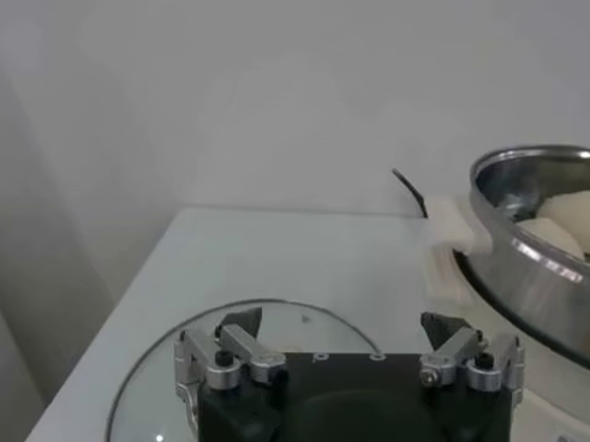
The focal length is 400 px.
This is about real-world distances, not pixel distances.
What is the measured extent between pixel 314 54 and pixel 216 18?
5.82 inches

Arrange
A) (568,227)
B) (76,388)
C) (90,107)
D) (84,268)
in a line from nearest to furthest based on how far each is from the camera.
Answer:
(568,227), (76,388), (90,107), (84,268)

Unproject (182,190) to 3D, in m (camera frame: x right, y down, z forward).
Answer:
(-0.198, -0.054, 0.714)

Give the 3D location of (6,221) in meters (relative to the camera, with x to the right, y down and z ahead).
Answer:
(-0.536, 0.001, 0.768)

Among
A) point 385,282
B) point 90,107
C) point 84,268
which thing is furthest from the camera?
point 84,268

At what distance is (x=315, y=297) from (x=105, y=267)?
491 mm

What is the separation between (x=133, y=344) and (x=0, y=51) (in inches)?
19.65

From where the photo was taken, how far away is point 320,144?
0.654 meters

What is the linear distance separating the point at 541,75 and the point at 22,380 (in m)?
1.025

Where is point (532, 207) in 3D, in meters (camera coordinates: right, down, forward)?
(0.267, -0.016, 0.424)

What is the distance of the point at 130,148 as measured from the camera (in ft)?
2.241

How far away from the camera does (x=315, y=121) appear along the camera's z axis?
636 millimetres

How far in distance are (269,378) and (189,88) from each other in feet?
1.868

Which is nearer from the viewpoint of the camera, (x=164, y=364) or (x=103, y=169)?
(x=164, y=364)

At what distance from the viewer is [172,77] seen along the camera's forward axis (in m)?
0.622

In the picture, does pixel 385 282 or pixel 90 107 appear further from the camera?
pixel 90 107

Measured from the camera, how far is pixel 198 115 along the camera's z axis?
64.8cm

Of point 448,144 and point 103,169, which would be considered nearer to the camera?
point 448,144

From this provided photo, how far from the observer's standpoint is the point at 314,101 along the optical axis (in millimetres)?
620

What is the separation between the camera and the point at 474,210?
1.099 feet

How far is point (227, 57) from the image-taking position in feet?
1.968

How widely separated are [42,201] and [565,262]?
80.7 centimetres

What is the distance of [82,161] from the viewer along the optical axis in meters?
0.700
